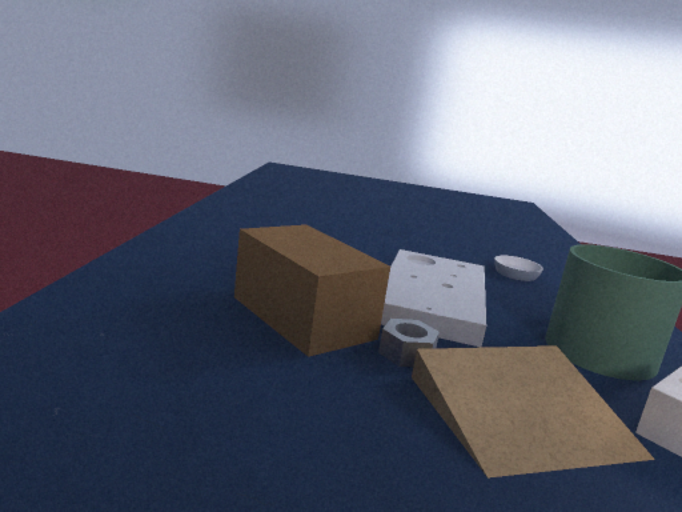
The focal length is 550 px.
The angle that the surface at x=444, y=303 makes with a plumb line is 90 degrees.
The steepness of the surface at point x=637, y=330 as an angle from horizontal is 90 degrees.
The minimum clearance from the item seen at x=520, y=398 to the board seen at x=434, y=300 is 0.040 m.
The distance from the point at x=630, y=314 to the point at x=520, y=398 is 0.125 m.
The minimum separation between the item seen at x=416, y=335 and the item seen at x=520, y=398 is 0.011 m.
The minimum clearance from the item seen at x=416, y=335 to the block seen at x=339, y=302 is 0.007 m.
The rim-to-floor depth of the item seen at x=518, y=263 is 0.010 m.
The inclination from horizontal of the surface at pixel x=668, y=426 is 90 degrees.
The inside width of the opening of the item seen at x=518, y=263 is 0.053 m.
